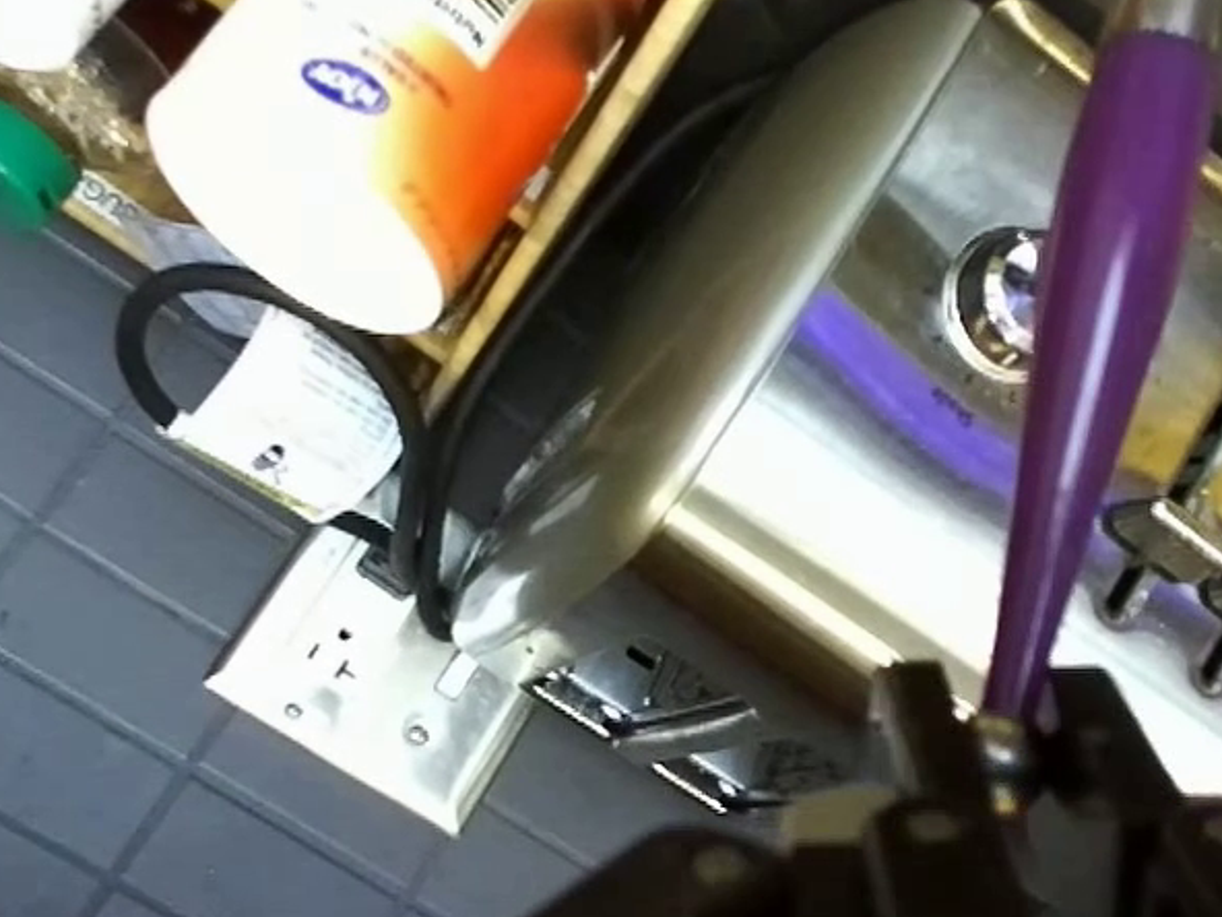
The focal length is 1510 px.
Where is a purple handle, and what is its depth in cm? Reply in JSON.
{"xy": [1138, 145], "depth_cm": 13.7}
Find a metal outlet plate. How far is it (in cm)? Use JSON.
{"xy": [331, 666], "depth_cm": 59.9}
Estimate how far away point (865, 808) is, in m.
0.140
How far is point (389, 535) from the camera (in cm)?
55.4
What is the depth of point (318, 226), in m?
0.337
